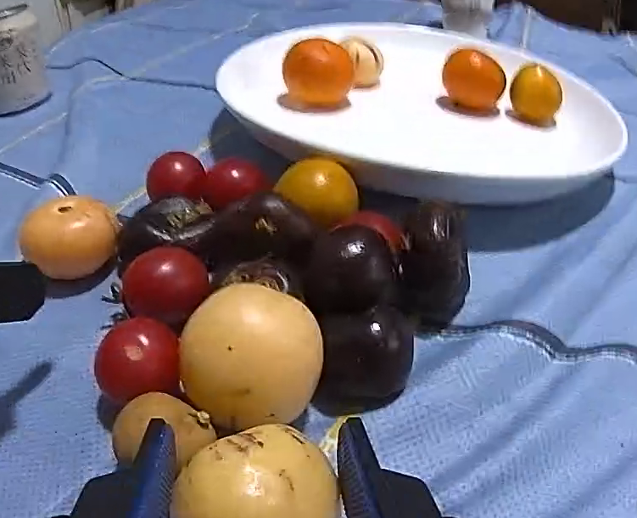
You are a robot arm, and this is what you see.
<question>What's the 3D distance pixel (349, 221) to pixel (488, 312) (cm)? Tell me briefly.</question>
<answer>~6.5 centimetres</answer>
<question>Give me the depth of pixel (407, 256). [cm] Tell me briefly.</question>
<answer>About 18.2 centimetres.</answer>
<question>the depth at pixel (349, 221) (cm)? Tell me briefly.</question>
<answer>About 20.3 centimetres.</answer>
